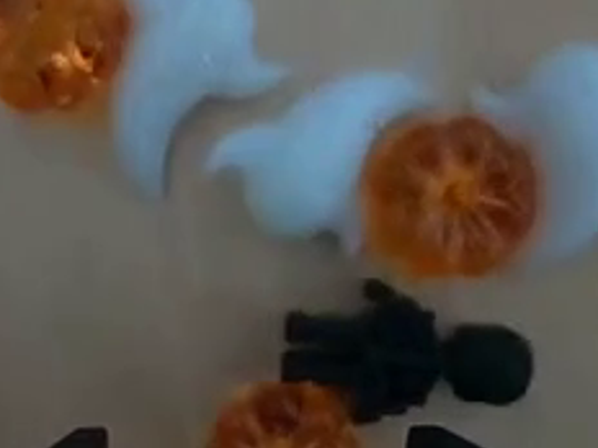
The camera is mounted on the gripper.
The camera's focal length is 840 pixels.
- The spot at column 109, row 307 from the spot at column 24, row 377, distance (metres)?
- 0.018 metres or so.
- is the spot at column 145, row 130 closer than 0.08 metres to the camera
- no
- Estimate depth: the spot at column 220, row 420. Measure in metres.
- Approximately 0.123 metres.
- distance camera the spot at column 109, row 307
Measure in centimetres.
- Maybe 12.8 centimetres.
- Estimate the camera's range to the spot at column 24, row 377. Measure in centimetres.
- I'd estimate 12.7 centimetres.
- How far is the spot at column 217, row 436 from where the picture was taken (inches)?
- 4.8 inches, roughly.
